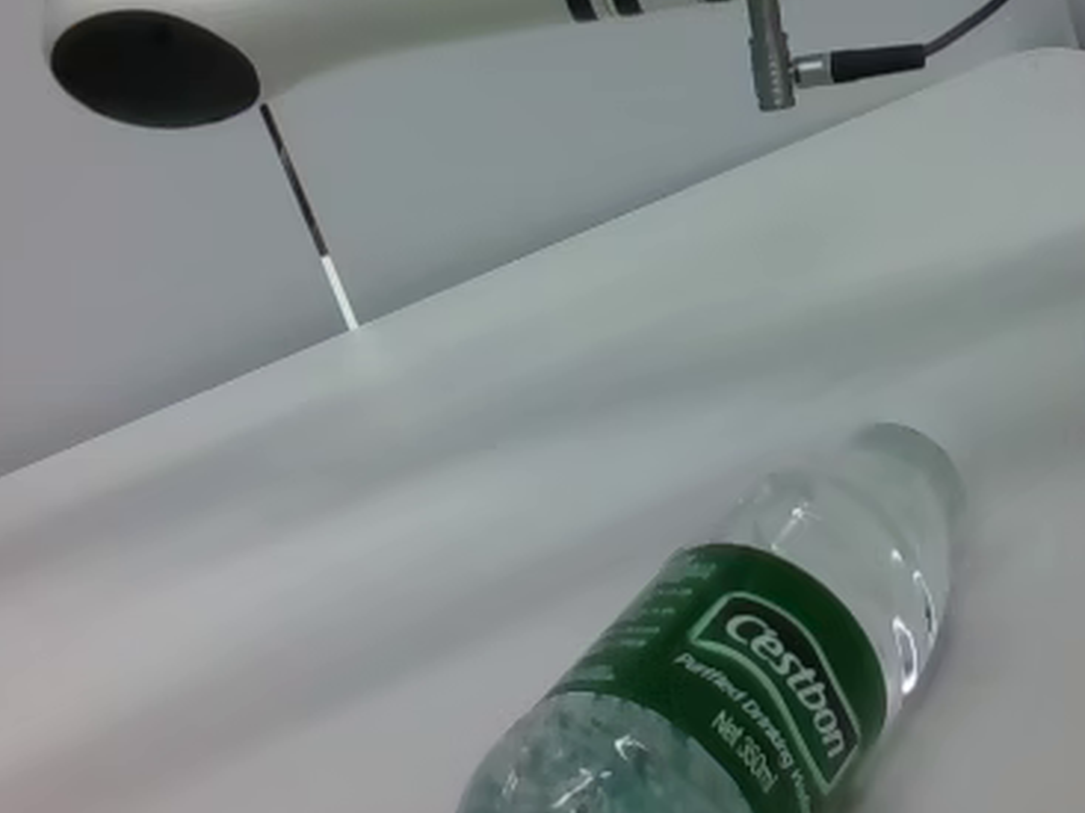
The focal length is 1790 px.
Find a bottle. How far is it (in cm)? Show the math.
Pixel: (675, 776)
Opposite edges: (627, 611), (828, 803)
Apparent size = sqrt((828 - 627)**2 + (803 - 611)**2) = 278 px
Physical size ~ 5.5 cm
Depth = focal length * physical size / apparent size = 1790 * 5.5 / 278 = 35.4 cm
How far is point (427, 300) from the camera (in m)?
0.861
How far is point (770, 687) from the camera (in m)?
0.349
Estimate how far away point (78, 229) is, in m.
0.821
